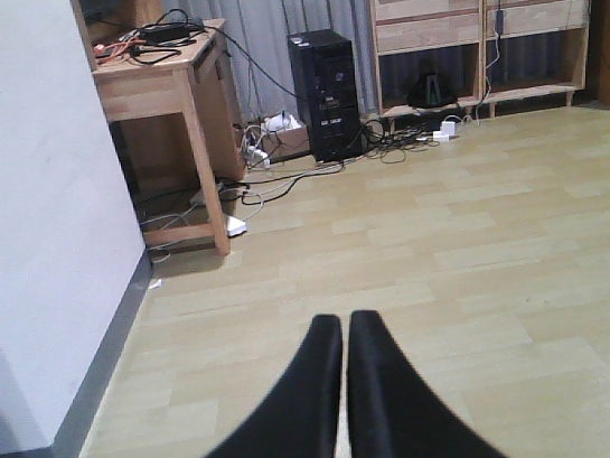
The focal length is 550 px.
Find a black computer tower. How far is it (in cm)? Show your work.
Pixel: (319, 54)
Endpoints: (317, 31), (335, 160)
Apparent span = √((335 − 317)² + (160 − 31)²) = 130 px
Actual span ≈ 66.9 cm
Depth = focal length × actual span ÷ apparent span = 550 × 66.9 ÷ 130 = 283.0 cm
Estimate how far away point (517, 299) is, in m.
1.645
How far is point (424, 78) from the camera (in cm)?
315.1
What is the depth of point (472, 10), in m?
2.931
